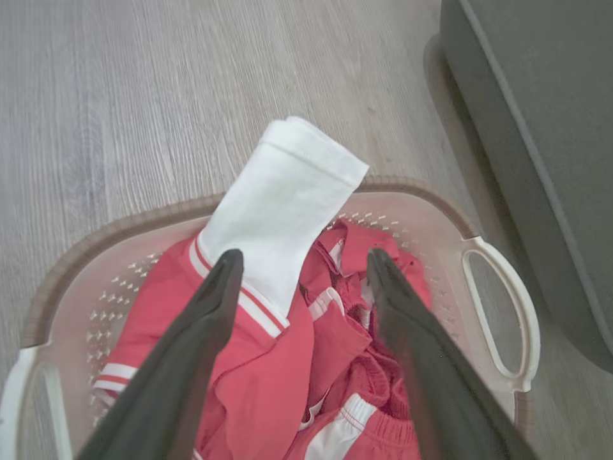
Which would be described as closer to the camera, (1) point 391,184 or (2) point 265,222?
(2) point 265,222

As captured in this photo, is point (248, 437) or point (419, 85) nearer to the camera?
point (248, 437)

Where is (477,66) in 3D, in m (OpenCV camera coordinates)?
(0.208, -0.200, 0.365)

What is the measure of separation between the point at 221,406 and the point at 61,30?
42.4 centimetres

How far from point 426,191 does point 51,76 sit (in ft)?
1.30

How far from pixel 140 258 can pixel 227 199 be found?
6.9 cm

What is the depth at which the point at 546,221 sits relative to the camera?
332 millimetres

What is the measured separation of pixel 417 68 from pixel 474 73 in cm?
11.9

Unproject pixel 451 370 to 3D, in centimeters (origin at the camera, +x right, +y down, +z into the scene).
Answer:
(3.0, 2.9, 6.5)

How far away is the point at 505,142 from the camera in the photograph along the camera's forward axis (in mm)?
358

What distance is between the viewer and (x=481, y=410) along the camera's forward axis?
0.06m

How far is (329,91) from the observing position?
16.35 inches

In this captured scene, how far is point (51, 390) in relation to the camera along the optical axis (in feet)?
0.53

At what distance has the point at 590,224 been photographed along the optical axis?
0.29 meters

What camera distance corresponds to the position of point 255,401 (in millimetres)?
200

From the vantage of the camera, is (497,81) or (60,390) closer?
(60,390)

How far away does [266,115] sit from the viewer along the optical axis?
38.2 centimetres

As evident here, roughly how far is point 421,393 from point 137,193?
33.1 centimetres

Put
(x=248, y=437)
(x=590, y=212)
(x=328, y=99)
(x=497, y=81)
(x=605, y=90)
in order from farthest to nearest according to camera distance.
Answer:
1. (x=328, y=99)
2. (x=497, y=81)
3. (x=590, y=212)
4. (x=605, y=90)
5. (x=248, y=437)

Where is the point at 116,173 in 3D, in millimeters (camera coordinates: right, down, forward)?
(-196, -58, 320)

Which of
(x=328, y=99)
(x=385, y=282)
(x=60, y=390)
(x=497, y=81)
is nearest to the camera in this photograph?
(x=385, y=282)

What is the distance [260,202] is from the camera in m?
0.19

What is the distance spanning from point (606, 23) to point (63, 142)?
518 millimetres
